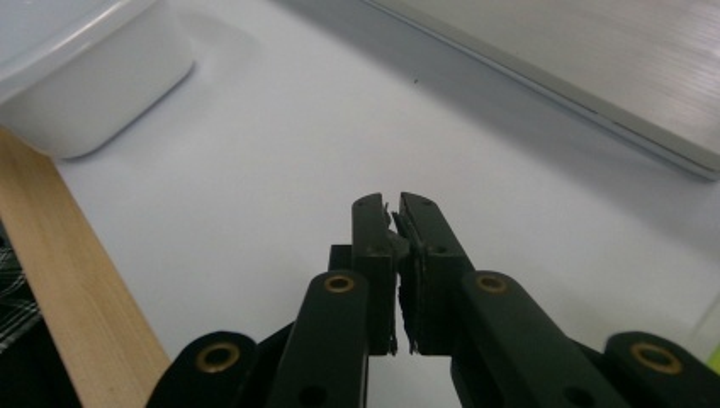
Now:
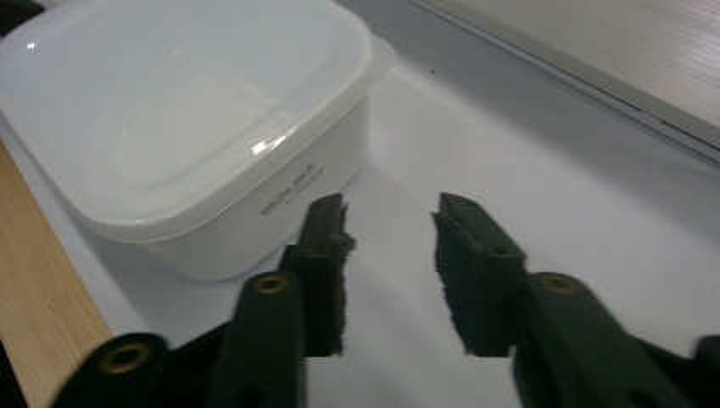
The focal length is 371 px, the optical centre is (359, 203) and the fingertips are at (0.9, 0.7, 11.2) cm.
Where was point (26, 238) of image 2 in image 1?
[62, 228]
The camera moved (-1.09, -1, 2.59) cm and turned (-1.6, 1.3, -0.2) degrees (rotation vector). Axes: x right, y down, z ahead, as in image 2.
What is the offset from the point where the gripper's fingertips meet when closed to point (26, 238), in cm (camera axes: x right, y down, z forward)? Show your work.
In image 1: (62, 228)
Lens distortion: small
Without the rotation = (62, 228) rotated by (1.6, -1.3, 0.2) degrees = (48, 217)
Shift in x = 48 - 26 = 22 px
Pixels from centre = 48 - 359 = -311 px
Depth = (focal length × move right - pixels from centre × move ahead) / shift = (371 × (-1.09) - (-311) × 2.59) / 22 = (-404.39 - (-805.49)) / 22 = 401.1 / 22 = 18.2 cm
Right of the camera ≈ -16.5 cm
Down from the camera ≈ 1.8 cm
Offset = (right, down, depth) - fingertips = (-16.5, 1.8, 18.2) - (0.9, 0.7, 11.2) = (-17.4, 1.1, 7.0) cm
If I closed now, would that point be between the fingertips? no
